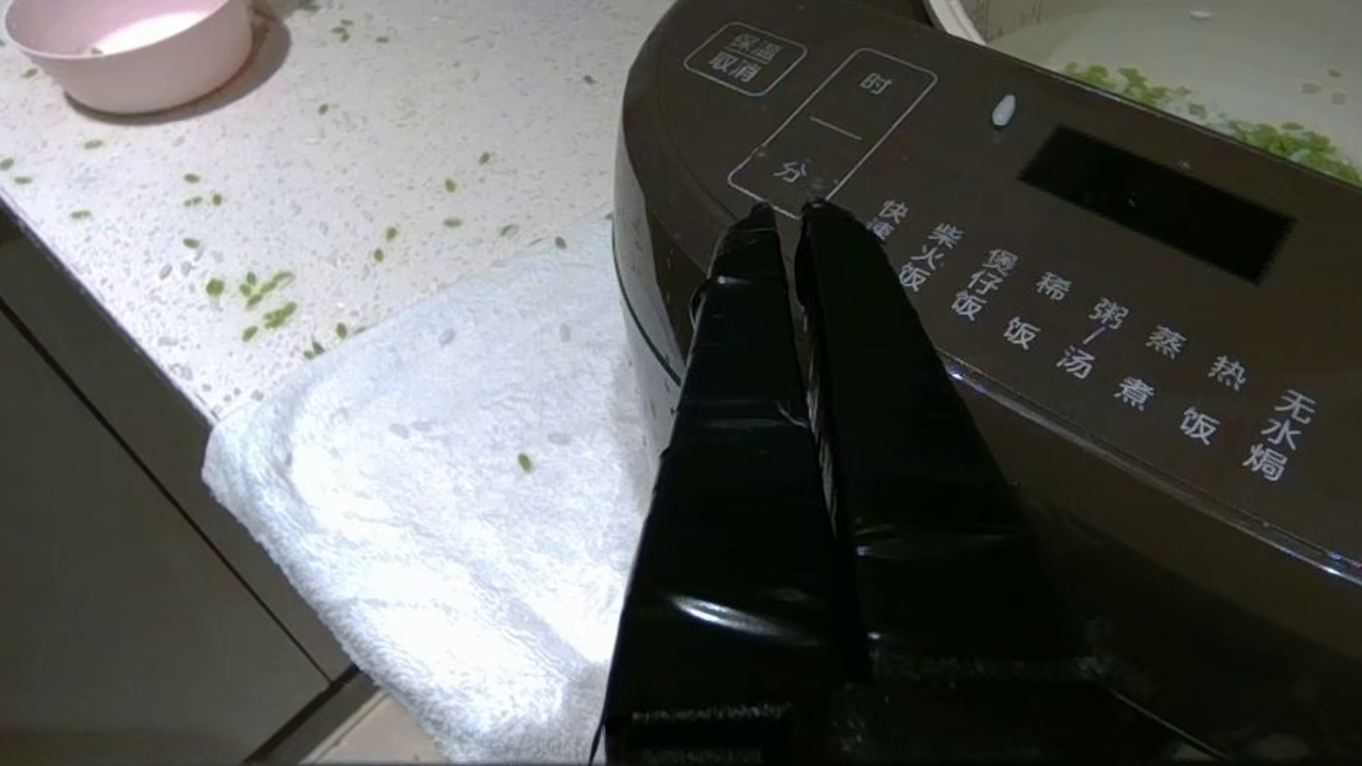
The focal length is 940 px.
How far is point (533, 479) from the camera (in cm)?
34.6
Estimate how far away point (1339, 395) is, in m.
0.136
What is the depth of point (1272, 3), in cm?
37.0
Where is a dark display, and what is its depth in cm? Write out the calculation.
Location: (1199, 219)
Edge pixels: (1039, 152), (1275, 251)
Size in the image = sqrt((1275 - 1039)**2 + (251 - 152)**2) = 256 px
True size ~ 4.2 cm
Distance from the camera = focal length * true size / size in the image = 940 * 4.2 / 256 = 15.4 cm
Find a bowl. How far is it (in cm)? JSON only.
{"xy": [133, 19], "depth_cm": 55.3}
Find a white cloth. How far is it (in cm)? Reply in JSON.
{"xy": [456, 558], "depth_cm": 32.6}
